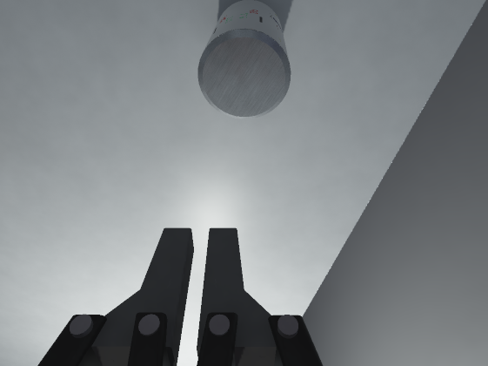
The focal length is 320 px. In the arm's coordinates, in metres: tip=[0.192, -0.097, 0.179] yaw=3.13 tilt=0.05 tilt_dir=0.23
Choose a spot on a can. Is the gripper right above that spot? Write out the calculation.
Can: at (245, 62)
Spot straight below the gripper: (233, 73)
Gap right in the picture ≈ 0.008 m
Gap up in the picture ≈ 0.008 m
Picture right, in the arm's axes = (cos(yaw), sin(yaw)) = (cos(3.13), sin(3.13)) = (-1.000, 0.012)
Picture up, in the arm's axes = (-sin(yaw), cos(yaw)) = (-0.012, -1.000)
Move = gap right × picture right + gap up × picture up = 0.008 × (-1.000, 0.012) + 0.008 × (-0.012, -1.000) = (-0.008, -0.008) m
Goal = tip + move = (0.192, -0.097) + (-0.008, -0.008) = (0.184, -0.105) m
Distance to move = √((-0.008)² + (-0.008)²) = 0.011 m
Lined up (within 0.02 m)? 0.011 < 0.02, so yes
